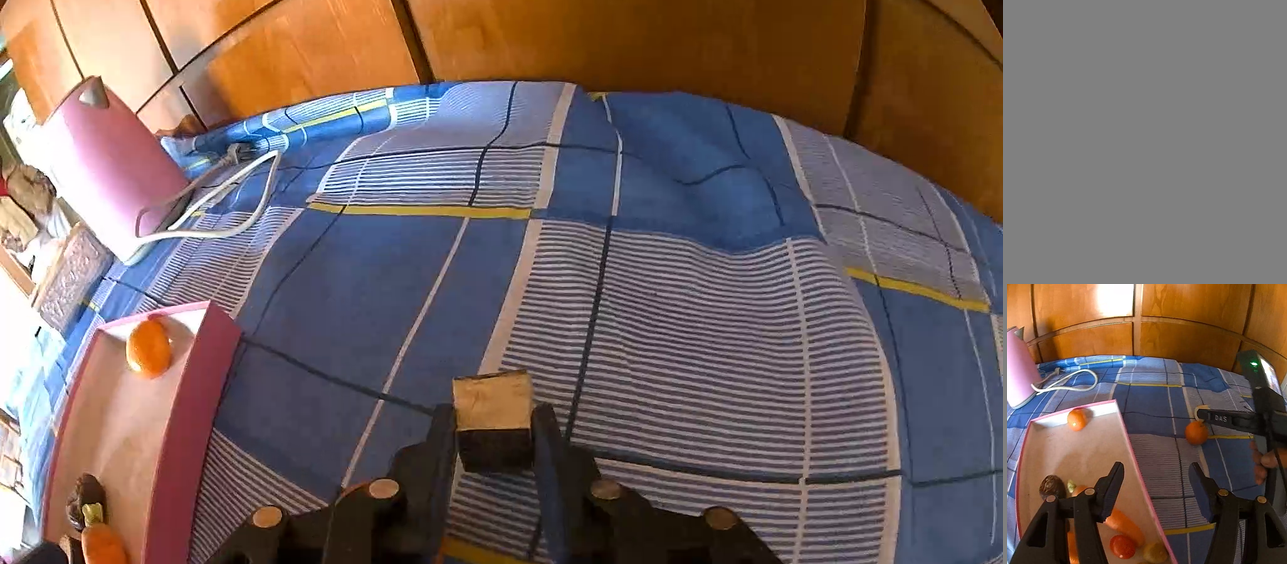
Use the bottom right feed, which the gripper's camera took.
**Question:** The loose orange at 1196,433 and the carrot at 1123,523: distance in centimetres?
**Answer:** About 16.9 centimetres.

**Question:** Find the true width of the loose orange at 1196,433. Give it in centimetres.
**Answer:** It measures about 4.0 centimetres.

**Question:** I need to know which of the loose orange at 1196,433 and the carrot at 1123,523 is farther from the camera.
**Answer:** That would be the loose orange.

